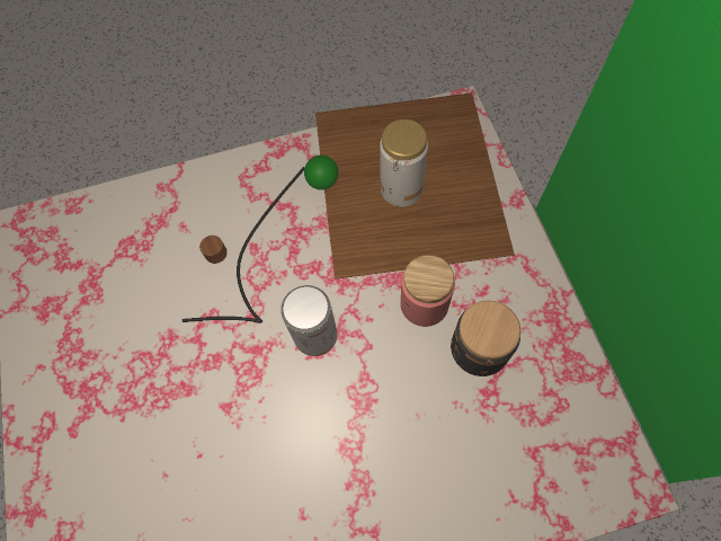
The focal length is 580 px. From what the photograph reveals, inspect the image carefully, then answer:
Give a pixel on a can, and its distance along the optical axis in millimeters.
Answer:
(310,320), 744 millimeters

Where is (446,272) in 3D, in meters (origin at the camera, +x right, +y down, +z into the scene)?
(0.117, 0.002, 0.779)

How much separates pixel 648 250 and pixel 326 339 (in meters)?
0.729

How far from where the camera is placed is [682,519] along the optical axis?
1.300m

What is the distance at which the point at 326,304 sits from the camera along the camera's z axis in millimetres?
752

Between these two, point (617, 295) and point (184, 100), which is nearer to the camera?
point (617, 295)

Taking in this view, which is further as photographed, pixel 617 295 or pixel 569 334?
pixel 617 295

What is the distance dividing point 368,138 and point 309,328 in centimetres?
41.1

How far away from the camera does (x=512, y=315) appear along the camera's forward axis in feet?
2.505

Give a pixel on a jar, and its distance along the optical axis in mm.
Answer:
(486, 338), 752 mm

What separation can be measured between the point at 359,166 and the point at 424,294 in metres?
0.312

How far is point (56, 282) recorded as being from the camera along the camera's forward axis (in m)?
0.916

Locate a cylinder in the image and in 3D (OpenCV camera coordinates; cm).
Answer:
(213, 249), at (-22.9, -3.2, 89.6)

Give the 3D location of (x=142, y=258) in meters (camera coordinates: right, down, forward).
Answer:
(-0.351, -0.019, 0.927)

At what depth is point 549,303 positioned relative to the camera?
2.852 feet

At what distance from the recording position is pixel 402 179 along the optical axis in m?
0.865

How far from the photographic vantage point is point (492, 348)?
0.746 m

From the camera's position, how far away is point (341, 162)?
3.232 feet

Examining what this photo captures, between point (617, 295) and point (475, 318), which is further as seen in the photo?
point (617, 295)

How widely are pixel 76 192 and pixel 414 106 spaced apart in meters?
0.605
